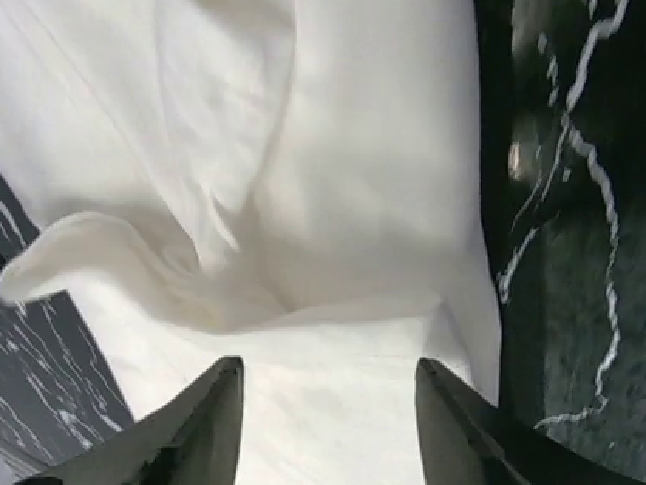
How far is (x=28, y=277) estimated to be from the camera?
245 mm

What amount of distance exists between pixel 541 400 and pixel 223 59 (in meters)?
0.138

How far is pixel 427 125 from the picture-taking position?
5.63 inches

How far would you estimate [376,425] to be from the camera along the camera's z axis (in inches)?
8.36

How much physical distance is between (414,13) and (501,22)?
19mm

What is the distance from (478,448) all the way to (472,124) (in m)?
0.080

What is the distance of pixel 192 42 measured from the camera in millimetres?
157

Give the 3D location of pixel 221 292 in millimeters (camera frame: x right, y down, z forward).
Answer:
(-33, 17, 201)

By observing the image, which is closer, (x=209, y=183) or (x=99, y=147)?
(x=209, y=183)

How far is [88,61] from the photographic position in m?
0.191

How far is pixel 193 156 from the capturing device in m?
0.175

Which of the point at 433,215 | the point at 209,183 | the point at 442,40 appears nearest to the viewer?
the point at 442,40

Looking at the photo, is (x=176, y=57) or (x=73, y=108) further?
(x=73, y=108)

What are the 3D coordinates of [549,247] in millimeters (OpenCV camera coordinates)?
(59, 2, 156)

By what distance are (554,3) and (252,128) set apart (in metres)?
0.078

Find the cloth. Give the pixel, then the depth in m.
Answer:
(299, 111), 0.158 m

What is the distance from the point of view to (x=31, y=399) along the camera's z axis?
0.527 metres

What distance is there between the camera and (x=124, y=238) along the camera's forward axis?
0.743 feet
